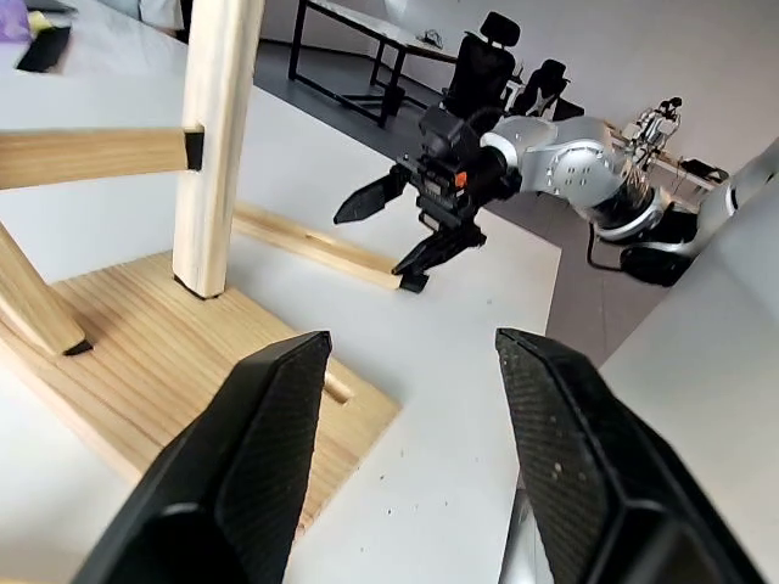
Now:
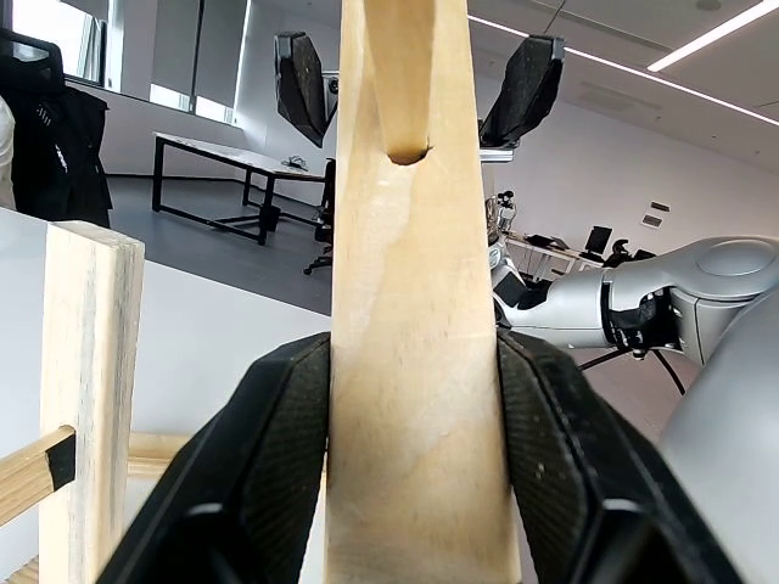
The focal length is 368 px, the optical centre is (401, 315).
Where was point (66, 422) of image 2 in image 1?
[199, 121]
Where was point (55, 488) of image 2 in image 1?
[188, 167]
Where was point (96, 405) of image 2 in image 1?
[220, 108]
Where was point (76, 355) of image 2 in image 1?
[209, 61]
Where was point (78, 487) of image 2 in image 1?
[203, 175]
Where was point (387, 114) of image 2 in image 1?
out of view
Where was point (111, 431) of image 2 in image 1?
[228, 137]
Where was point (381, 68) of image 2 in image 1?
out of view
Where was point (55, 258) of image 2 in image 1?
out of view
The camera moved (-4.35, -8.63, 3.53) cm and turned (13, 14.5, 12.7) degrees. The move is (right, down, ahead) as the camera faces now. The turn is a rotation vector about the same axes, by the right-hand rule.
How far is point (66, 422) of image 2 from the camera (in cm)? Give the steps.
Same point in image 1: (199, 121)
Lens distortion: small
With the camera's turn undone = (199, 121) rotated by (-13, -14.5, -12.7) degrees = (44, 253)
Shift in y = 253 - 422 = -169 px
Pixels from centre = 253 - 315 = -62 px
Depth = (focal length · move down - pixels from centre · move ahead) / shift = (368 · (-8.63) - (-62) · 3.53) / (-169) = (-3175.84 - (-218.86)) / (-169) = -2956.98 / (-169) = 17.5 cm
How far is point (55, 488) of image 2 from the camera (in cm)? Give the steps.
Same point in image 1: (188, 167)
Lens distortion: small
With the camera's turn undone = (188, 167) rotated by (-13, -14.5, -12.7) degrees = (32, 304)
Shift in y = 304 - 488 = -184 px
Pixels from centre = 304 - 315 = -11 px
Depth = (focal length · move down - pixels from centre · move ahead) / shift = (368 · (-8.63) - (-11) · 3.53) / (-184) = (-3175.84 - (-38.83)) / (-184) = -3137.01 / (-184) = 17.0 cm
